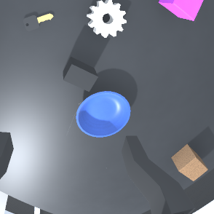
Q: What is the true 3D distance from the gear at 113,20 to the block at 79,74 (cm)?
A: 7.8 centimeters
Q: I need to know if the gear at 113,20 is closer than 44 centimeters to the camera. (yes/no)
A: yes
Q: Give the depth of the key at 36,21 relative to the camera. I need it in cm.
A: 19.5 centimeters
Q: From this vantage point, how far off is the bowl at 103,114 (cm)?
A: 29.0 centimeters
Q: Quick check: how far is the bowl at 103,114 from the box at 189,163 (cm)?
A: 23.1 centimeters
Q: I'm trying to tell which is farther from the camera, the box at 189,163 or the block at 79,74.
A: the box
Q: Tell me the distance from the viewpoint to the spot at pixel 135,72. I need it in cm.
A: 26.8 centimeters
